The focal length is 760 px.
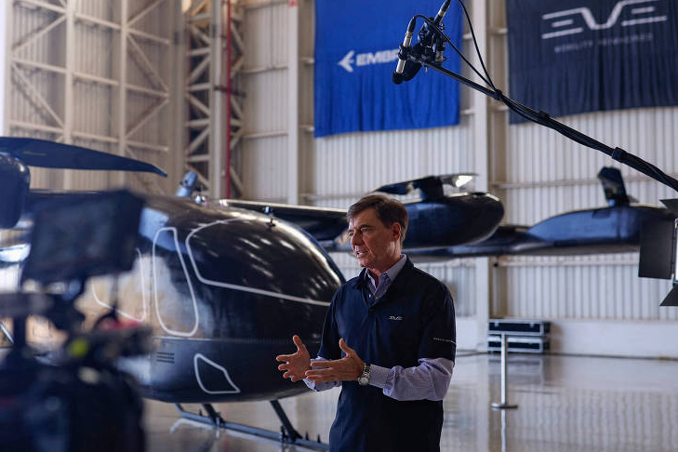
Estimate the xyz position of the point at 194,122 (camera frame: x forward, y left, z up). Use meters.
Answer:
(18.42, 3.49, 2.51)

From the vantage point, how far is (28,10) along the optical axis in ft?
51.1

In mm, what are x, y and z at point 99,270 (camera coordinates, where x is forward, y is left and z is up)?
(659, 208, -38)

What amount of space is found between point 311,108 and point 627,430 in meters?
12.5

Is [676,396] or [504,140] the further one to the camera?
[504,140]

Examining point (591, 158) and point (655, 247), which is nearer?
point (655, 247)

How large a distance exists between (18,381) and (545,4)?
52.5 ft

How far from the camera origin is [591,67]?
14788 millimetres

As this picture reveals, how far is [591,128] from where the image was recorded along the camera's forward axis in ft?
49.3

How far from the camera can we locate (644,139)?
14.6m

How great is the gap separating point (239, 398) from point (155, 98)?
48.2 feet

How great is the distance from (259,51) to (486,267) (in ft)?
25.8

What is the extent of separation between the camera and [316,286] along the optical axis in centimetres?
473

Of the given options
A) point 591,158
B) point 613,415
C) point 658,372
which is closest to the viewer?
point 613,415

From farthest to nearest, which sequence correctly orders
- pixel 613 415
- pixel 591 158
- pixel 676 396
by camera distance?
pixel 591 158 → pixel 676 396 → pixel 613 415

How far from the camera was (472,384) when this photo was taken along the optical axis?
10465 millimetres

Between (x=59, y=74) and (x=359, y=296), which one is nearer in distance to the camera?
(x=359, y=296)

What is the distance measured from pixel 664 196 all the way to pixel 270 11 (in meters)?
10.1

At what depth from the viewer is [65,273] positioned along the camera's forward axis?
667 mm

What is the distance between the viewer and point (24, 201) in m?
1.65

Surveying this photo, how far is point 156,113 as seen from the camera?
18.1 metres

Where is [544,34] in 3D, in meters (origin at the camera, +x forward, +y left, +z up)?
(15.28, -4.12, 3.84)

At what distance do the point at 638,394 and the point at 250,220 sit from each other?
6505 millimetres
